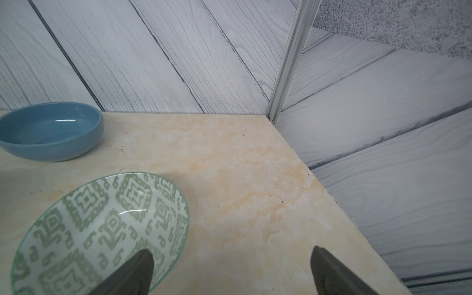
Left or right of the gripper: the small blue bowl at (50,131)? Left
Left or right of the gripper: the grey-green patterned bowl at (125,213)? Left
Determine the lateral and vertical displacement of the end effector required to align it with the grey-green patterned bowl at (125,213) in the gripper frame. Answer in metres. Left by 0.118 m, down by 0.045 m
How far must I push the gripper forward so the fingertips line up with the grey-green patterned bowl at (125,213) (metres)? 0.072 m
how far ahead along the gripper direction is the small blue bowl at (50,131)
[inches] 7.6 in
